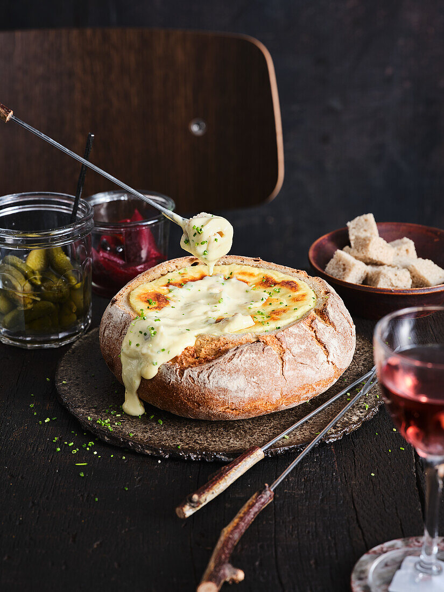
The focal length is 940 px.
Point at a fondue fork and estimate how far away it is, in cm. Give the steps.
Location: (254, 458)
Endpoints: (176, 511), (374, 367)
Span in pixels = √((374 − 176)² + (511 − 367)²) = 245 px
Physical span ≈ 18.8 cm
Depth = focal length × physical span ÷ span in pixels = 940 × 18.8 ÷ 245 = 72.1 cm
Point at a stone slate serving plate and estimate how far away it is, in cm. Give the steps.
Location: (193, 433)
Endpoints: (60, 400), (371, 416)
Span in pixels = √((371 − 60)² + (416 − 400)²) = 311 px
Physical span ≈ 27.2 cm
Depth = focal length × physical span ÷ span in pixels = 940 × 27.2 ÷ 311 = 82.2 cm
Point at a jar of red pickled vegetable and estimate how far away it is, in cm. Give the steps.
Location: (126, 238)
Endpoints: (105, 296), (143, 191)
Span in pixels = √((143 − 105)² + (296 − 191)²) = 112 px
Physical span ≈ 12.8 cm
Depth = focal length × physical span ÷ span in pixels = 940 × 12.8 ÷ 112 = 107.4 cm
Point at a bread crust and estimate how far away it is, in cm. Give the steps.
Location: (241, 356)
Endpoints: (105, 360), (353, 351)
Span in pixels = √((353 − 105)² + (360 − 351)²) = 248 px
Physical span ≈ 21.6 cm
Depth = focal length × physical span ÷ span in pixels = 940 × 21.6 ÷ 248 = 81.9 cm
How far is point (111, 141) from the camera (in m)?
1.387
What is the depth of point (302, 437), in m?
0.794
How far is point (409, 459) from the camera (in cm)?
78.1
